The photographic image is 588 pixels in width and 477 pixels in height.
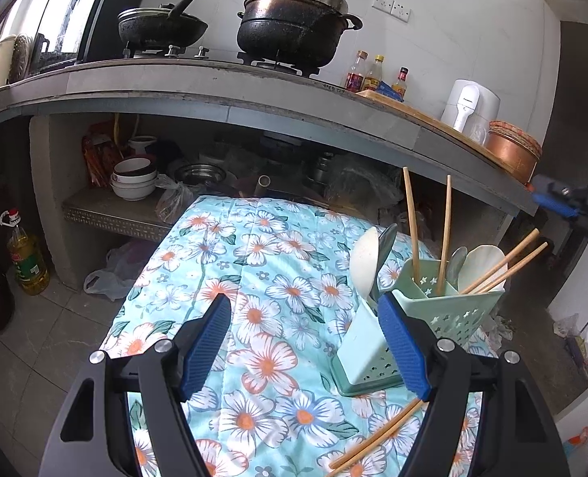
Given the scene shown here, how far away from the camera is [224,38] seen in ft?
2.400

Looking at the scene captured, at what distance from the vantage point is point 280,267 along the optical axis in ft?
1.195

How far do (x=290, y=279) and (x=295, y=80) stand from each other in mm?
340

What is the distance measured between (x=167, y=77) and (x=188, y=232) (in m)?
0.300

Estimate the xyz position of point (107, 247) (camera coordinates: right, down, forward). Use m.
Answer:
(-0.819, 0.045, 0.868)

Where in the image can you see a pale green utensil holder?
(429,320)

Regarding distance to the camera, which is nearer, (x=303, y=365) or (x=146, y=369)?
(x=146, y=369)

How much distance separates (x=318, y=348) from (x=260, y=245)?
188 millimetres

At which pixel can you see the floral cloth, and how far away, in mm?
[263, 260], 370 mm

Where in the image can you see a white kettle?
(468, 104)

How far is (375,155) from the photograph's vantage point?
1.631ft

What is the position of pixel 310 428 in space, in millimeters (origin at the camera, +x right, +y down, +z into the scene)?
(14, 182, 187)

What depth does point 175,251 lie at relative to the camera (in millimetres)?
357

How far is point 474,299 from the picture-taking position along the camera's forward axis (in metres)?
0.199

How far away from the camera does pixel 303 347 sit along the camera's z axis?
0.878 ft

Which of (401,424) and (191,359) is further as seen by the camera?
(401,424)

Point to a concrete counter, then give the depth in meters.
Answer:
(263, 98), 0.393 meters

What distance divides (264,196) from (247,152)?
323mm

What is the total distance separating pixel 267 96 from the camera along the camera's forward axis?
391mm

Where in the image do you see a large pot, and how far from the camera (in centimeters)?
(296,21), 40.8 centimeters

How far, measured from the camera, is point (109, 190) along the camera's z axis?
671 mm

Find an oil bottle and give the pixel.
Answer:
(26,260)
